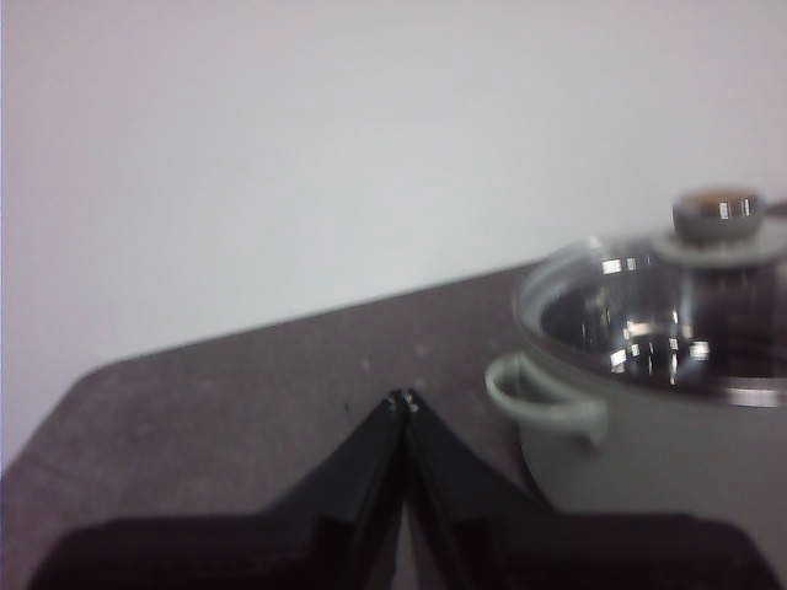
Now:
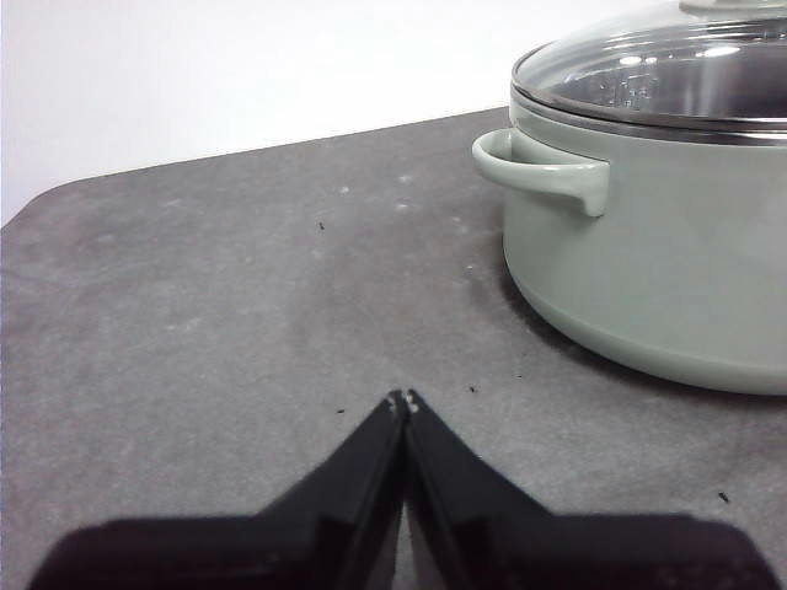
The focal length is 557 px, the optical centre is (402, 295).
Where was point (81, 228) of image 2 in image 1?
[121, 416]
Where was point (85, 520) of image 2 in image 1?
out of view
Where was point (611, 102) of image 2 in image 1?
[603, 306]
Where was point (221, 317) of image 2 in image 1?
hidden
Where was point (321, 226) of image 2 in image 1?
[346, 407]
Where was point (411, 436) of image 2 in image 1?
on the gripper
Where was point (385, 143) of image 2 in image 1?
[400, 311]
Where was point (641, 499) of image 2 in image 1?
out of view
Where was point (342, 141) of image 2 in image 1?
[360, 311]
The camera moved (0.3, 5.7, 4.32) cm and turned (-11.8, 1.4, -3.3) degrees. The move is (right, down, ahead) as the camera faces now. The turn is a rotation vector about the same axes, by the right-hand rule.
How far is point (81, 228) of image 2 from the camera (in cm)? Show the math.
Same point in image 1: (121, 416)
Lens distortion: small
Corrected for the turn = (121, 416) rotated by (11.8, -1.4, 3.3) degrees = (106, 284)
Disparity in y = 284 - 228 = 56 px
Pixels from centre = 284 - 295 = -11 px
Depth = (focal length × move down - pixels from centre × move ahead) / disparity = (557 × 5.7 - (-11) × 4.32) / 56 = (3174.9 - (-47.52)) / 56 = 3222.42 / 56 = 57.5 cm
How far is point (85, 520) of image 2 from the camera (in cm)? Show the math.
Same point in image 1: out of view, so can't triangulate
Estimated depth ≈ 26.7 cm
